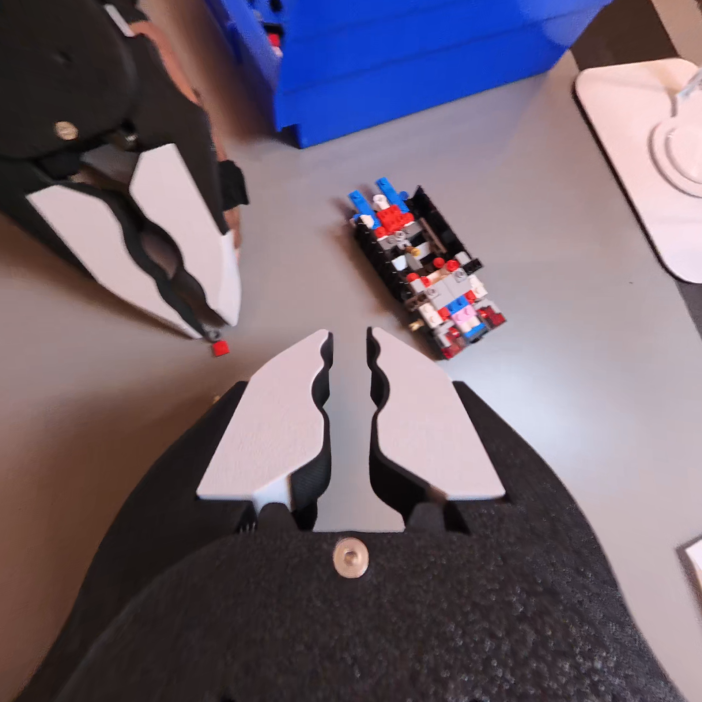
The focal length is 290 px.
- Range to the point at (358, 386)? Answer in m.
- 0.198 metres.
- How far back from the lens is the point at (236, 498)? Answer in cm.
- 6.2 centimetres.
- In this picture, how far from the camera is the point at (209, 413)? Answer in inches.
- 3.3 inches.
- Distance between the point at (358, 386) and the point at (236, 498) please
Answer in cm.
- 13.9 centimetres.
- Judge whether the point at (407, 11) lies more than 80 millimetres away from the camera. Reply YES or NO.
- YES.
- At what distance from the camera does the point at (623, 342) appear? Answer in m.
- 0.234 metres.
